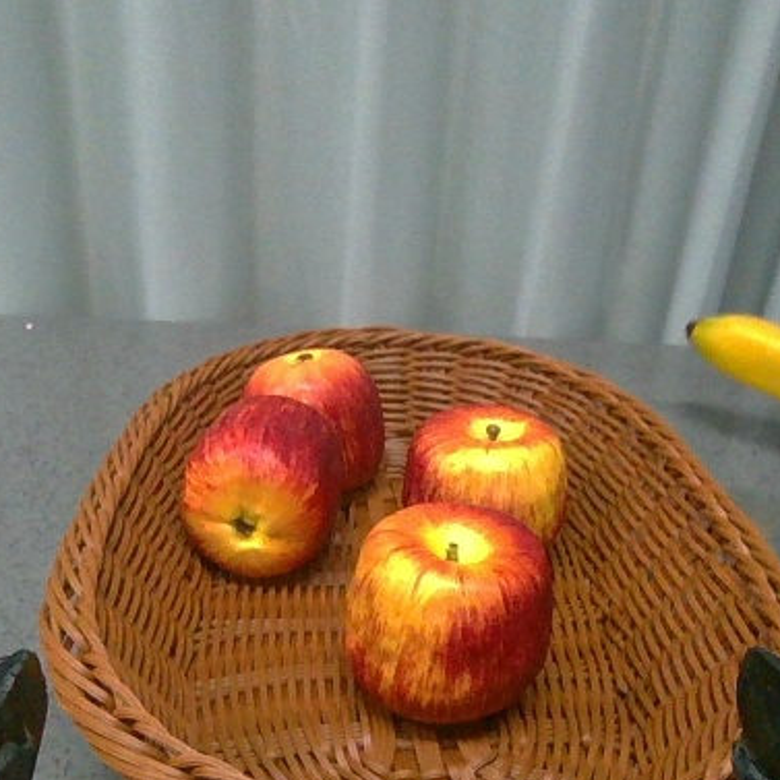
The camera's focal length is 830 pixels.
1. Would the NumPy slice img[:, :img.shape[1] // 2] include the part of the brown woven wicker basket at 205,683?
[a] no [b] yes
b
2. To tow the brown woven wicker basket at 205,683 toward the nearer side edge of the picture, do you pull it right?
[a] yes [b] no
b
